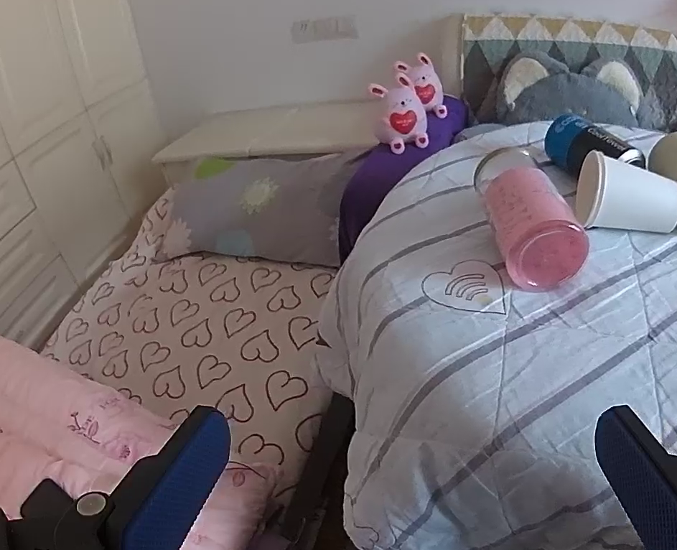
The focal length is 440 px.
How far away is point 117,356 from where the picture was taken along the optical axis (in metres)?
1.015

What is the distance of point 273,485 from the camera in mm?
596

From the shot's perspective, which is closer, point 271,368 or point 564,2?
point 271,368

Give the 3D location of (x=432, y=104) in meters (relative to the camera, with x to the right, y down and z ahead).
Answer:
(0.220, -0.421, 1.016)

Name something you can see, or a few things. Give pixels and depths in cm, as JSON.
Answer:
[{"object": "heart-print mattress", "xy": [197, 327], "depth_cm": 103.3}]

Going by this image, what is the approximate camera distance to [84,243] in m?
1.658

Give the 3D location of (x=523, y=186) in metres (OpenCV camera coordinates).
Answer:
(0.144, -0.071, 0.323)

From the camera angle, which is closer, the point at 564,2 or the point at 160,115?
the point at 564,2

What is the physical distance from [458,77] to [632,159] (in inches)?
34.82

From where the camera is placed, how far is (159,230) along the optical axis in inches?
55.10

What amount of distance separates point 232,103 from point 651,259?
176.8 centimetres

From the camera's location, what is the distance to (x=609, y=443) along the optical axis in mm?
89

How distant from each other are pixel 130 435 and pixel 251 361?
0.350 meters

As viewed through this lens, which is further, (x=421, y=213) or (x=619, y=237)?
(x=421, y=213)

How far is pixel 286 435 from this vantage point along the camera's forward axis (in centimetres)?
75.6

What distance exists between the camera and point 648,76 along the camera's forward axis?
88.7cm

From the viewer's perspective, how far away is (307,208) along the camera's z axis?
1104 mm

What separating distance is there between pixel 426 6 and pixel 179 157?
1003mm
